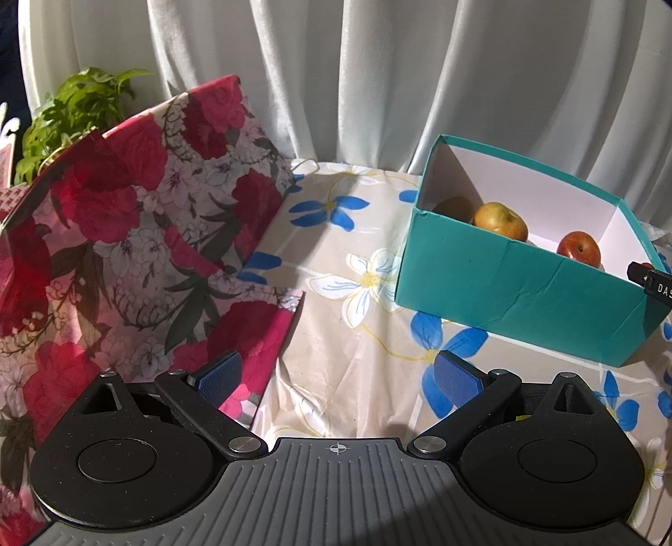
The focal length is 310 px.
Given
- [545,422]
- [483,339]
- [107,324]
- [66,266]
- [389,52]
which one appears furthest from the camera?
[389,52]

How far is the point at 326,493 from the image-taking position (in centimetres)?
4.7

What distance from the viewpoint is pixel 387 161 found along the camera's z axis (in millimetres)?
493

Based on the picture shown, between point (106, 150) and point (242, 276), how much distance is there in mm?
193

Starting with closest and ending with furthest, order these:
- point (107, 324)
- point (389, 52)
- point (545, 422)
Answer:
point (545, 422) < point (107, 324) < point (389, 52)

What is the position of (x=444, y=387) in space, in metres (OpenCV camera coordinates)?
(0.047, 0.048, 0.125)

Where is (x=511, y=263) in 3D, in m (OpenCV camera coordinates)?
(0.136, -0.011, 0.217)

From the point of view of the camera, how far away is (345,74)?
1.267 ft

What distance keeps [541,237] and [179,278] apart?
1.535 ft

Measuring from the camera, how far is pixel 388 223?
392mm

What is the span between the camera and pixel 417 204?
0.773 feet

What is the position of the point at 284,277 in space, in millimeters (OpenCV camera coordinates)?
(-53, 0, 327)

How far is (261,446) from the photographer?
2.41 inches

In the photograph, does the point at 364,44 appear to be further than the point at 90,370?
Yes

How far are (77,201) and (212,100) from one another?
20.5 centimetres

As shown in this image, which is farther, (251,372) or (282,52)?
(282,52)

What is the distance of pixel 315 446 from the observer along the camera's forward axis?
0.061 metres

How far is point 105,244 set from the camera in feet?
0.661

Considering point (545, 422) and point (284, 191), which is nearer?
point (545, 422)

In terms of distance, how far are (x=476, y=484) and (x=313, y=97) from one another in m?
0.526

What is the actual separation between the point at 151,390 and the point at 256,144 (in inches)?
14.51

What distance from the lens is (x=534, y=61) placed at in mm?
318

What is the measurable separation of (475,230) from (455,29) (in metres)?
0.314
